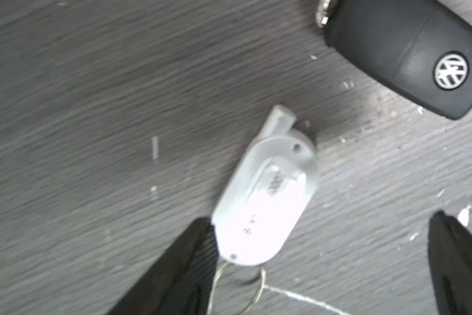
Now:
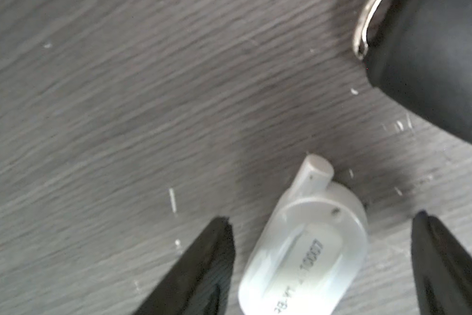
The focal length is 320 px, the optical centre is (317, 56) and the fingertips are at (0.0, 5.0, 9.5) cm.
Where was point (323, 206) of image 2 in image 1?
[287, 143]
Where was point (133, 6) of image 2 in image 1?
out of view
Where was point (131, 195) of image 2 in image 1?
[117, 143]
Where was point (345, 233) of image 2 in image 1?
[302, 167]
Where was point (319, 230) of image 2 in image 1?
[283, 162]
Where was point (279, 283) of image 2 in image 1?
[247, 211]
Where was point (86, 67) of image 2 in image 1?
[94, 25]
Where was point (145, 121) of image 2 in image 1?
[140, 74]
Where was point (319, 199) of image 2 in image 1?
[284, 137]
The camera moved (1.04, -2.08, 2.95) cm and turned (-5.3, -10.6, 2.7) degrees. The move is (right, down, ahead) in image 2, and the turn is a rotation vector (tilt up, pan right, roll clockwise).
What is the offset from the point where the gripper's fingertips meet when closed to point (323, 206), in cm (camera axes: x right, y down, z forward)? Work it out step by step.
Same point in image 1: (287, 143)
Lens distortion: small
Without the rotation = (287, 143) rotated by (5.3, 10.6, -2.7) degrees = (350, 112)
Parallax in y = 112 − 206 = -94 px
Pixels from centre = 112 − 56 = 56 px
Depth = (focal length × move down − pixels from centre × move ahead) ÷ parallax = (320 × (-2.08) − 56 × 2.95) ÷ (-94) = (-665.6 − 165.2) ÷ (-94) = -830.8 ÷ (-94) = 8.8 cm
Right of the camera ≈ 0.2 cm
Down from the camera ≈ 3.9 cm
Offset = (right, down, depth) − fingertips = (0.2, 3.9, 8.8) − (0.0, 5.0, 9.5) = (0.2, -1.1, -0.7) cm
Would the fingertips close on that exact spot? maybe
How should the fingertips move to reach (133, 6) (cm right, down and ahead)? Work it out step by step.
Same point in image 1: out of view, so can't triangulate
Depth by eye ≈ 8.7 cm
Right of the camera = (x − centre x) × depth ÷ focal length = (133 − 317) × 8.7 ÷ 320 = -5.0 cm
Down from the camera = (y − centre y) × depth ÷ focal length = (6 − 56) × 8.7 ÷ 320 = -1.4 cm
Offset = (right, down, depth) − fingertips = (-5.0, -1.4, 8.7) − (0.0, 5.0, 9.5) = (-5.0, -6.4, -0.8) cm
Would the fingertips close on that exact spot? no
